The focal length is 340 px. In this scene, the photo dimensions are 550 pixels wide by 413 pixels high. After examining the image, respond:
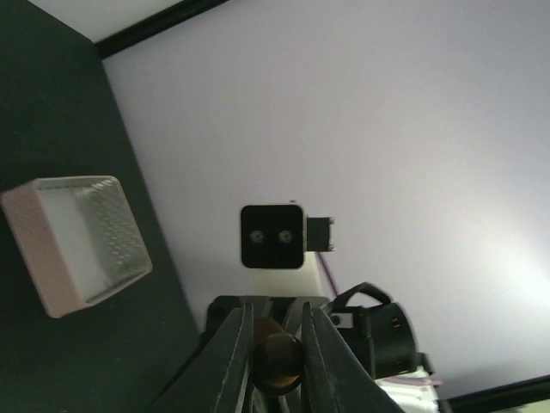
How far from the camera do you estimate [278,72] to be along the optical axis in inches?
29.47

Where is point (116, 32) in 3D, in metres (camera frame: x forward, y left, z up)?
(0.768, 0.368, 0.406)

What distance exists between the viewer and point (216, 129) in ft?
2.538

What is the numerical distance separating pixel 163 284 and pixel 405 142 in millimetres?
586

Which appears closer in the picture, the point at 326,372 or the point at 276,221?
the point at 326,372

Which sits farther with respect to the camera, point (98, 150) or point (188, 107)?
point (188, 107)

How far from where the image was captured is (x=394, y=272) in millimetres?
736

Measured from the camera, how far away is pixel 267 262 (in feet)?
0.703

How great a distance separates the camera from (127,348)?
0.526 metres

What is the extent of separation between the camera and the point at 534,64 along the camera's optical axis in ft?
2.227

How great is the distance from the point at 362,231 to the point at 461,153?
264mm

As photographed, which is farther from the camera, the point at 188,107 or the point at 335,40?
the point at 188,107

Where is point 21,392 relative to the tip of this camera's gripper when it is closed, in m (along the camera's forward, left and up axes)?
(0.258, 0.271, -0.162)

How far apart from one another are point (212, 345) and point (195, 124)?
2.514 ft

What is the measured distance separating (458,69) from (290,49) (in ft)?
1.170

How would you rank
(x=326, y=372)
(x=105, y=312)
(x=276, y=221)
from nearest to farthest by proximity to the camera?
1. (x=326, y=372)
2. (x=276, y=221)
3. (x=105, y=312)

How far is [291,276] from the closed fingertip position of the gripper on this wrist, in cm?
12.8

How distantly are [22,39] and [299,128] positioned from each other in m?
0.514

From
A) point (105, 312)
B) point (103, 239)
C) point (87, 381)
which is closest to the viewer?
point (87, 381)

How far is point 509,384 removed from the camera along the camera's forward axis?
28.13 inches

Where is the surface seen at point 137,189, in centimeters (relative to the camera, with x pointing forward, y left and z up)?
(71.1, 29.5, 4.0)

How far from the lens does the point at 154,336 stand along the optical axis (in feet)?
1.961

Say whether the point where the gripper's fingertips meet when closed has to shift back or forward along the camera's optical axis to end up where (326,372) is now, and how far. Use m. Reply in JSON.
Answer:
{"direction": "back", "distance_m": 0.037}

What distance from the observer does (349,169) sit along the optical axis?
0.737 m

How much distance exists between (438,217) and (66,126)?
73.4cm

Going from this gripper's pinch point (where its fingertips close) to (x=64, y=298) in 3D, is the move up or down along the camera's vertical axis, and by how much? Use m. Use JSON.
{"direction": "down", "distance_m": 0.076}

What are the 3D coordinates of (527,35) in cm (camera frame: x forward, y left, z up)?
(67.8, -51.0, 35.1)
